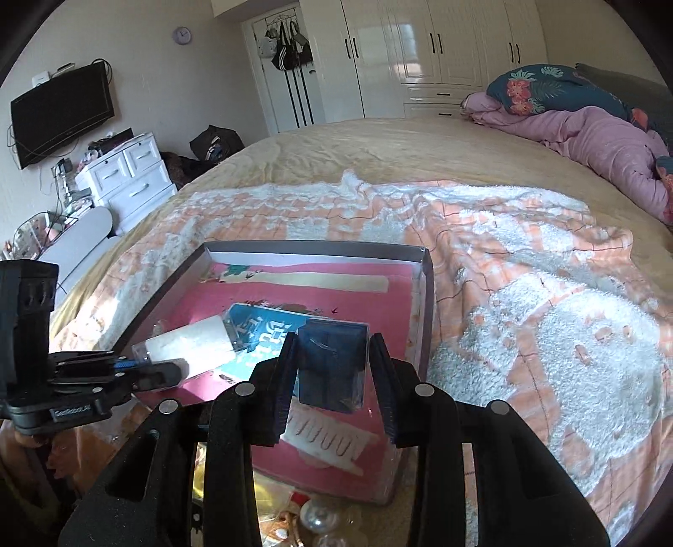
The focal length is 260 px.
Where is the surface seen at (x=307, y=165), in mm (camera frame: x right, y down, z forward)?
(-76, -316, 683)

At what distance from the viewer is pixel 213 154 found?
1886mm

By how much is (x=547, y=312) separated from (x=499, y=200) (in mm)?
245

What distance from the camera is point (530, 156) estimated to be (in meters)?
0.599

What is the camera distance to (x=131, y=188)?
1.127m

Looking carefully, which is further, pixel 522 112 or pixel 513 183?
pixel 522 112

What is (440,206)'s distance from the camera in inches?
13.68

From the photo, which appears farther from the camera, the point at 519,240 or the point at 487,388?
the point at 519,240

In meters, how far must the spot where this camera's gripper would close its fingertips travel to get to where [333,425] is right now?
0.051

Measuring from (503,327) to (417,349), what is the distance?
0.272 ft

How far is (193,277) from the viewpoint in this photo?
327 mm

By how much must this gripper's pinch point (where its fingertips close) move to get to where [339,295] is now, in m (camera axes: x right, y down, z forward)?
(0.004, -0.017, 0.139)

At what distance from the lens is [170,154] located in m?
1.427

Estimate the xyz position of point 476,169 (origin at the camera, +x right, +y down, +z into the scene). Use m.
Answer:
(0.338, -0.255, 0.511)

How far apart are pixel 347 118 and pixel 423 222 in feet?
8.116

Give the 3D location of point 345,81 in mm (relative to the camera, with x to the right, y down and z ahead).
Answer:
(107, -1901, 1996)

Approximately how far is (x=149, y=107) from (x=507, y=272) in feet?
7.795

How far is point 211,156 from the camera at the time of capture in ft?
6.183

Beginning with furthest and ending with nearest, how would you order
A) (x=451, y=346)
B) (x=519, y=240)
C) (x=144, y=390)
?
(x=519, y=240) → (x=451, y=346) → (x=144, y=390)

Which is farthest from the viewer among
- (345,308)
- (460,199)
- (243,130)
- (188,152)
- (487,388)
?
(243,130)

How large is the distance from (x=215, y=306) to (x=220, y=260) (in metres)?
0.095

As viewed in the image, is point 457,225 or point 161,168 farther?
point 161,168

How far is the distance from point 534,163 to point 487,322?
69.0cm

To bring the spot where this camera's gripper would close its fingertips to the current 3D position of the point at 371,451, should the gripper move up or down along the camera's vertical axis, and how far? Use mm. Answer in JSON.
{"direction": "down", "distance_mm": 60}

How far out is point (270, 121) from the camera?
2.986 meters

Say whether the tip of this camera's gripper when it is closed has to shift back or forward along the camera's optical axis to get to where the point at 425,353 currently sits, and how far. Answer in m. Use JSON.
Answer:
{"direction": "forward", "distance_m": 0.040}

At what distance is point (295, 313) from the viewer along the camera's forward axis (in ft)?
0.840
